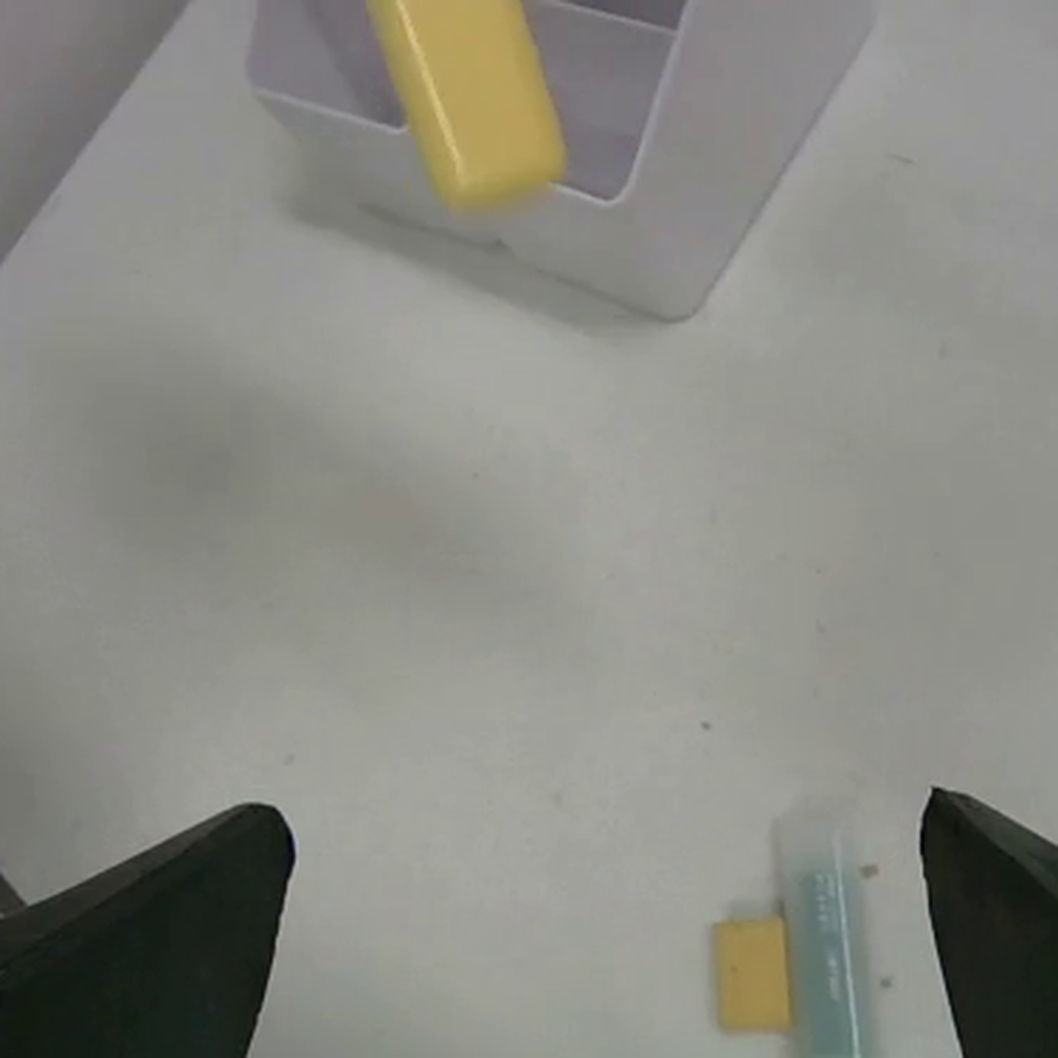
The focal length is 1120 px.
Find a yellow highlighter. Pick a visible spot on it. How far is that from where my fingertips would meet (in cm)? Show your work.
Where the fingertips would meet: at (602, 827), depth ≈ 14.9 cm
Yellow highlighter: at (462, 63), depth ≈ 17.7 cm
Ahead = object depth - fingertip depth = 17.7 - 14.9 = 2.8 cm
Right of the fingertips ≈ -2.3 cm
Down from the fingertips ≈ -11.9 cm
Distance = √(ahead² + right² + down²) = √(2.8² + (-2.3)² + (-11.9)²) = 12.4 cm
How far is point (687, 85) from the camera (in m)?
0.336
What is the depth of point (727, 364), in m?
0.397
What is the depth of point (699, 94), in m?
0.342
